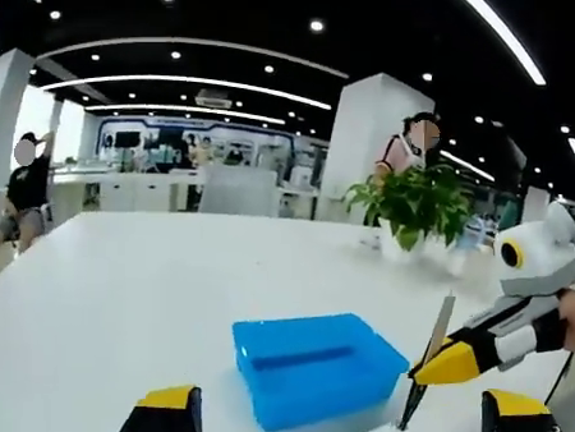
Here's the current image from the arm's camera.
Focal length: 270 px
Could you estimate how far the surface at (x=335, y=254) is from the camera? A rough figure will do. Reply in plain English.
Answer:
31 inches from the camera.
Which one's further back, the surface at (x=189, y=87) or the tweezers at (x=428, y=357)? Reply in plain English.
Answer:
The surface at (x=189, y=87), I'd say.
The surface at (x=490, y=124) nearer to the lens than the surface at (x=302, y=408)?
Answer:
no
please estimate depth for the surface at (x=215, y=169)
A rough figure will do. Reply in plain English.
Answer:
Depth: 68 inches.
